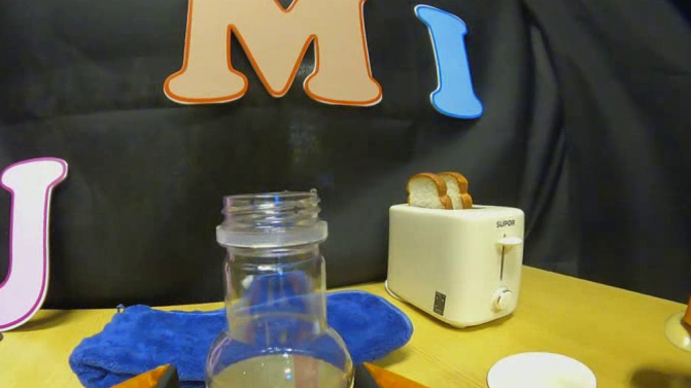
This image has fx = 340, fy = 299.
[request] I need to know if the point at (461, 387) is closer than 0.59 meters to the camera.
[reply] Yes.
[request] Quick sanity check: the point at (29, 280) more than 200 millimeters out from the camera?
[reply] Yes.
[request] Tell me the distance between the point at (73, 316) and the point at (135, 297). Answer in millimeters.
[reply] 117
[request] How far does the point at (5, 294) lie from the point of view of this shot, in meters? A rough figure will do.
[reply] 0.26
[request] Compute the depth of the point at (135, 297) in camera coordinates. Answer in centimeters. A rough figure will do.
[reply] 43
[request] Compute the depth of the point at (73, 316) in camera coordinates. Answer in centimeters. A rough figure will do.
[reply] 35
